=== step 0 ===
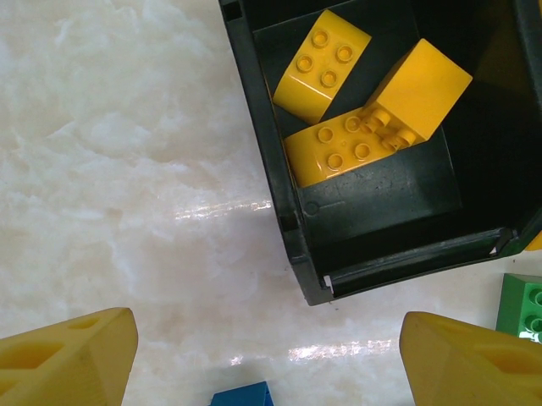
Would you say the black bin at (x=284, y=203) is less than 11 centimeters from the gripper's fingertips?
yes

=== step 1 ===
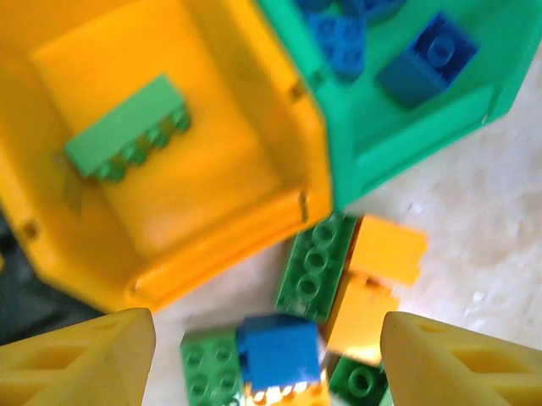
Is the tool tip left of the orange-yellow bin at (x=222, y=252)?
no

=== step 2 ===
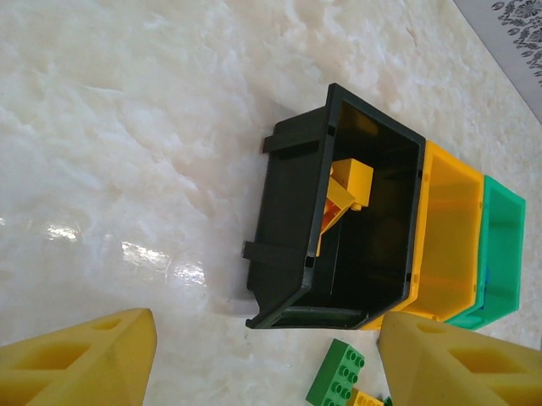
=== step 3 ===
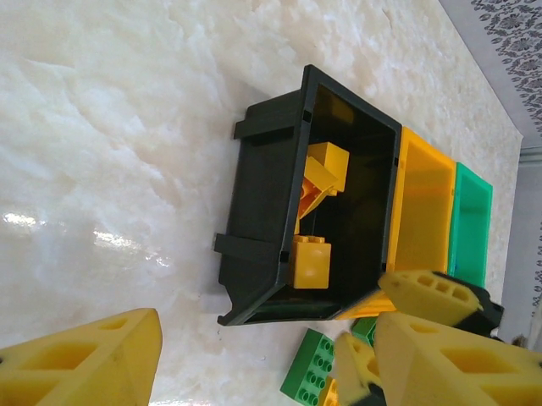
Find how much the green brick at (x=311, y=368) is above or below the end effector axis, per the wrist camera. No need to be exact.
down by 20 centimeters

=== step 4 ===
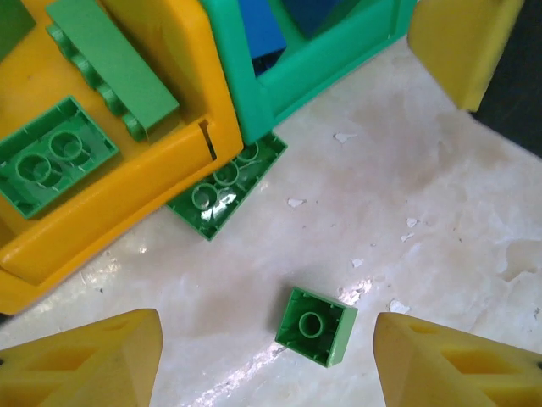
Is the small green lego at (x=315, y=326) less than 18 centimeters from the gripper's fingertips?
yes

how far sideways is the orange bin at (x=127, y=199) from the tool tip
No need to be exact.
left by 6 centimeters

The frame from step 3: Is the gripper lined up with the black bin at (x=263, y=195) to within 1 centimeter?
no

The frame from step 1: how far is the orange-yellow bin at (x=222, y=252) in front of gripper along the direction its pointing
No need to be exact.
7 centimeters

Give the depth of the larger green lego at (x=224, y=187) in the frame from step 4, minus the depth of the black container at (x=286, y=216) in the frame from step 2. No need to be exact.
-8 centimeters

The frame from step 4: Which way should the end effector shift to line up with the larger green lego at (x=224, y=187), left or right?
left

